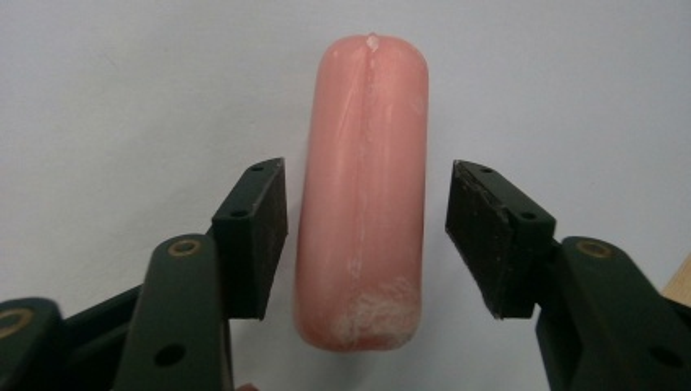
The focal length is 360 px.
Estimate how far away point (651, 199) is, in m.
0.151
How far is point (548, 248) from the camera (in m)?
0.074
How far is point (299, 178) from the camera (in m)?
0.134
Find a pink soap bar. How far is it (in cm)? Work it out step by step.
Position in the image: (364, 202)
Endpoints: (355, 350), (367, 35)
Apparent span = √((367 − 355)² + (350 − 35)²) = 315 px
True span ≈ 7.5 cm
Depth = focal length × true span / apparent span = 360 × 7.5 / 315 = 8.6 cm
